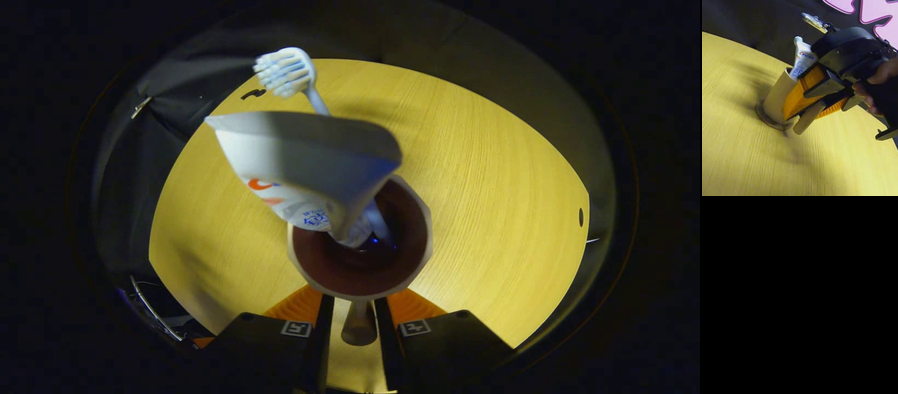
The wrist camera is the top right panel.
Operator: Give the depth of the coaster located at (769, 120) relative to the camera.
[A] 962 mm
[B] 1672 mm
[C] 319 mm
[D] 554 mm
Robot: C
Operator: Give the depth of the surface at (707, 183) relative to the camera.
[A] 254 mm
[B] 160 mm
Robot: B
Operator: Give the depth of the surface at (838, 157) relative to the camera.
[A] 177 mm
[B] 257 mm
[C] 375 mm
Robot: C
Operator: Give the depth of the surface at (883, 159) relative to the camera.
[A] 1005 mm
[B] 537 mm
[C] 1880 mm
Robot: B
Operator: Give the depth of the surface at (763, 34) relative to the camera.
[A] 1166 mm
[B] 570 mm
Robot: B
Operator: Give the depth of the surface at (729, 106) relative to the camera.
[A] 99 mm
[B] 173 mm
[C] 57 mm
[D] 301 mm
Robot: D
